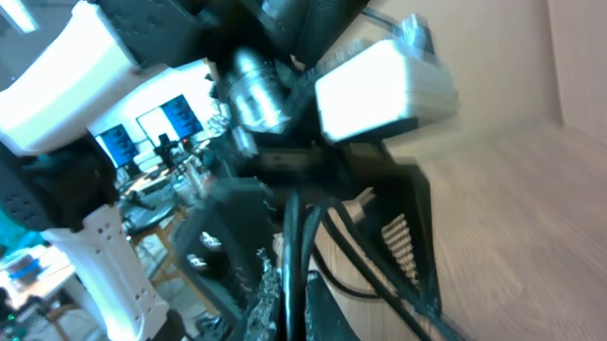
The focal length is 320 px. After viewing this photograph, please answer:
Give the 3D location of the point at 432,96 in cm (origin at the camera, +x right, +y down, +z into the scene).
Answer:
(5.1, -2.9, 12.5)

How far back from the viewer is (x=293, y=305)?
0.073m

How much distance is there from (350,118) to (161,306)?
1.412 ft

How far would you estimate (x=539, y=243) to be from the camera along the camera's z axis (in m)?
0.521

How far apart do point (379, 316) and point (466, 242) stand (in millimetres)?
217

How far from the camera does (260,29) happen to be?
190mm

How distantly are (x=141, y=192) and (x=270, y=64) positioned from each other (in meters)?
2.192

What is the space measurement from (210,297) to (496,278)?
1.623ft

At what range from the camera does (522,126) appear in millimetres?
801

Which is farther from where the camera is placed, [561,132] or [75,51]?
[561,132]

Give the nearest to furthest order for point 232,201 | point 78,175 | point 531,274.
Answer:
point 232,201 < point 78,175 < point 531,274

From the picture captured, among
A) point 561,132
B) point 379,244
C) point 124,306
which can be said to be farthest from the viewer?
point 561,132

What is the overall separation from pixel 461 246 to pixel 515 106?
1.424 feet

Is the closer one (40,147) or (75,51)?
(75,51)

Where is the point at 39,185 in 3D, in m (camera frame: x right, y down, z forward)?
(-0.258, 0.014, 0.307)

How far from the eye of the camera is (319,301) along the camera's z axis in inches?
2.80

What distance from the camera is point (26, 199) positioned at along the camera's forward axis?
31.1cm

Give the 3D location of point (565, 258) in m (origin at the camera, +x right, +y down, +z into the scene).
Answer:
(0.396, 0.133, 0.478)

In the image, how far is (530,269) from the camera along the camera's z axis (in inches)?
19.07

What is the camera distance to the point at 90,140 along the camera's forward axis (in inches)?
13.53

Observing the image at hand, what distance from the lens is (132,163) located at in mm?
2409

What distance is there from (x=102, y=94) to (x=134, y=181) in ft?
7.476

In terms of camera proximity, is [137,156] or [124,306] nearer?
[124,306]
